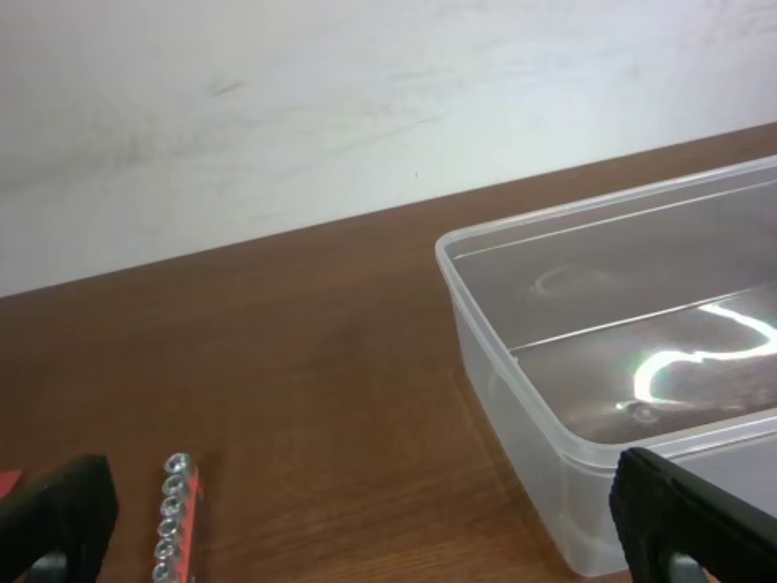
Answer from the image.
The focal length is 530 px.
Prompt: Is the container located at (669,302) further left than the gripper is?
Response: no

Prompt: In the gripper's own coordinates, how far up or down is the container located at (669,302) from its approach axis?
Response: down: 9.8 cm

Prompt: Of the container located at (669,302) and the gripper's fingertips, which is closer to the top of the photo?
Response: the container located at (669,302)

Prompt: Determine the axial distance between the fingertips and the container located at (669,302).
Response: around 26.2 cm

